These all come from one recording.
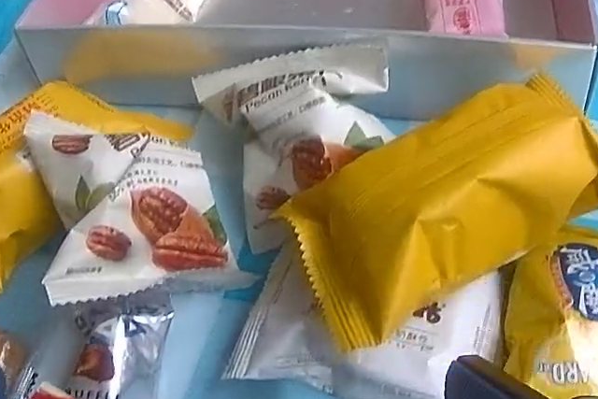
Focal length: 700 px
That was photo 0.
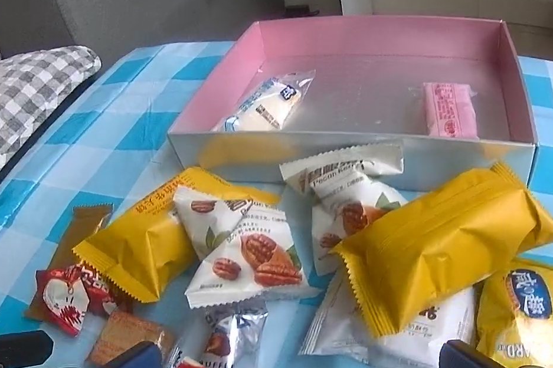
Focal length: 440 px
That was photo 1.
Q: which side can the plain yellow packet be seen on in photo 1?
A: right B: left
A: A: right
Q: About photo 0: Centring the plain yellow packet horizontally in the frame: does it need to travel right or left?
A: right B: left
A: B: left
